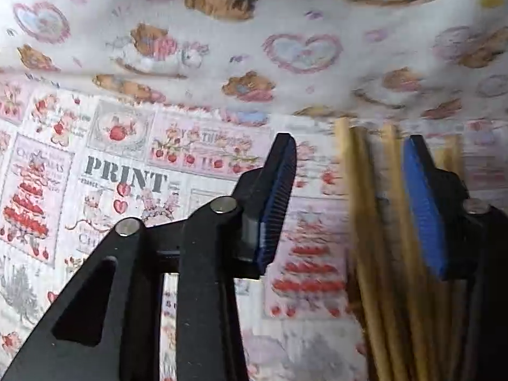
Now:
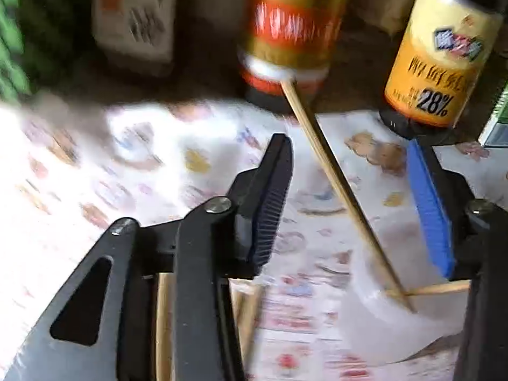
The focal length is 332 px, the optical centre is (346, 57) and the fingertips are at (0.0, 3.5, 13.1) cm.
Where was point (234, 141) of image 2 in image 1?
out of view
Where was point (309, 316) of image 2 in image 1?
[500, 166]
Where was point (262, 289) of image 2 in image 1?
[455, 137]
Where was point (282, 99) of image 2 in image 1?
out of view
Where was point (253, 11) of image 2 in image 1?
out of view
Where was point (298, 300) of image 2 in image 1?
[487, 149]
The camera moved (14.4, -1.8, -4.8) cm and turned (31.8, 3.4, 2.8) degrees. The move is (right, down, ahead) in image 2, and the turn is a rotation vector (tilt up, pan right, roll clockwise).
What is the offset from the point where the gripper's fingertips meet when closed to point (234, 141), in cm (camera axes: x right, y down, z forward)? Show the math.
Match in image 1: out of view, so can't triangulate
Estimated depth: about 17.8 cm
Right of the camera: about -6.4 cm
Down from the camera: about 4.8 cm
From the fingertips = (right, down, depth) - fingertips = (-6.4, 4.8, 17.8) - (0.0, 3.5, 13.1) = (-6.4, 1.3, 4.7) cm
Between the fingers? no
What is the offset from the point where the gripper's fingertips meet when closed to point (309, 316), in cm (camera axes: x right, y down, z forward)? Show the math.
Match in image 1: (500, 166)
Lens distortion: too large to triangulate
Estimated depth: about 20.5 cm
Right of the camera: about -3.0 cm
Down from the camera: about 20.8 cm
From the fingertips = (right, down, depth) - fingertips = (-3.0, 20.8, 20.5) - (0.0, 3.5, 13.1) = (-3.0, 17.3, 7.4) cm
Between the fingers? no
